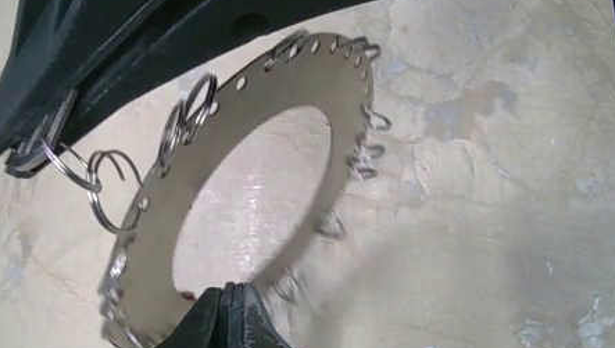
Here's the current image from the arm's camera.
camera depth of pixel column 418, row 11	14.2 inches
deeper of pixel column 177, row 183 and pixel column 589, row 146	pixel column 589, row 146
proximity winner pixel column 179, row 42 vs pixel column 529, row 287	pixel column 179, row 42
camera-nearest of pixel column 25, row 194 and pixel column 551, row 304	pixel column 551, row 304
measured distance pixel column 529, row 287 to pixel column 589, row 146	3.0 inches
estimated 3D distance, pixel column 179, row 42 to pixel column 177, row 183	2.2 inches
pixel column 25, row 194–pixel column 551, row 304 distance	12.9 inches
